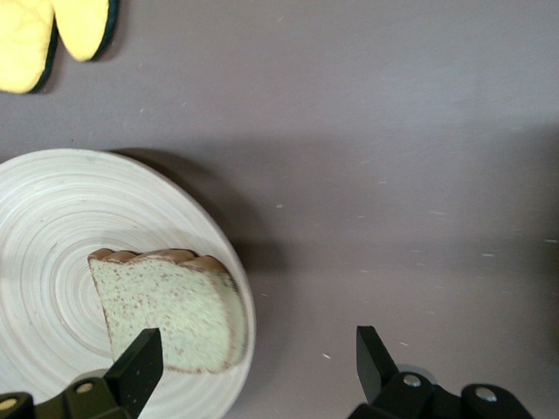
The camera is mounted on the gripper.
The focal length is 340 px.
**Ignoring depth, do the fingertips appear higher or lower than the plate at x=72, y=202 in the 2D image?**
lower

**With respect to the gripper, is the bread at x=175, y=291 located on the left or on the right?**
left

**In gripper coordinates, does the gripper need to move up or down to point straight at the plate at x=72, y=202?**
up

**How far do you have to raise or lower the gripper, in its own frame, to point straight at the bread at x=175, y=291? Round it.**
down by 2 cm

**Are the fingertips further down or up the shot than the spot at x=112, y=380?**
up

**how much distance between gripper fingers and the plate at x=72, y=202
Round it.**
23 cm

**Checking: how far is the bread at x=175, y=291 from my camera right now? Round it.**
28 cm

